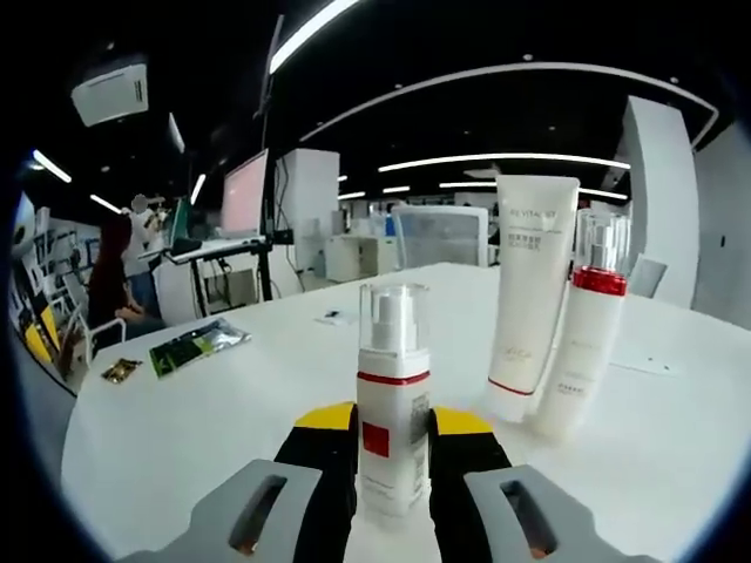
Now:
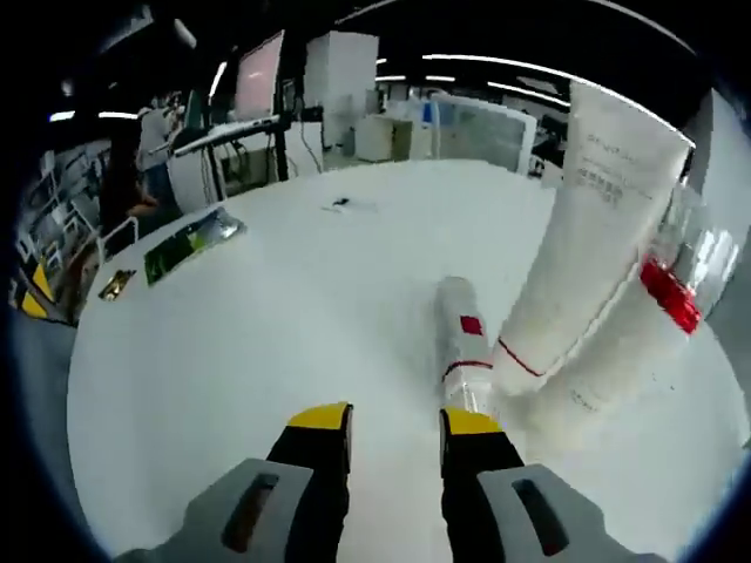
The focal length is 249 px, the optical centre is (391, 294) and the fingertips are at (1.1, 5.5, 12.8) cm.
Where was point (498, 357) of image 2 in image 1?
[493, 394]
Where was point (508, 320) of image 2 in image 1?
[492, 363]
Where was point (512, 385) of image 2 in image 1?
[513, 414]
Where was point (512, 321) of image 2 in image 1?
[493, 362]
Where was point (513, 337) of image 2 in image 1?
[498, 372]
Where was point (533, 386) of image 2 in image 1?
[529, 405]
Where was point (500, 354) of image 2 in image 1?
[494, 391]
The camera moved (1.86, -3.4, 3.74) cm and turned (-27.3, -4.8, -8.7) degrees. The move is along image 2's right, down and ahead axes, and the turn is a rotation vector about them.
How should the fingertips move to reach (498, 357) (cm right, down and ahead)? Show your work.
In image 1: (493, 394)
Lens distortion: too large to triangulate
Depth by eye ≈ 15.0 cm
Right of the camera ≈ 7.0 cm
Down from the camera ≈ 4.1 cm
From the fingertips = (right, down, depth) - fingertips = (7.0, 4.1, 15.0) - (1.1, 5.5, 12.8) = (5.9, -1.4, 2.2) cm
Between the fingers? no
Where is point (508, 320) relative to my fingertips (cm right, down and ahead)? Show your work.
In image 1: (492, 363)
Lens distortion: too large to triangulate
Depth by eye ≈ 13.9 cm
Right of the camera ≈ 7.1 cm
Down from the camera ≈ 1.6 cm
From the fingertips = (right, down, depth) - fingertips = (7.1, 1.6, 13.9) - (1.1, 5.5, 12.8) = (6.0, -3.9, 1.1) cm
Between the fingers? no
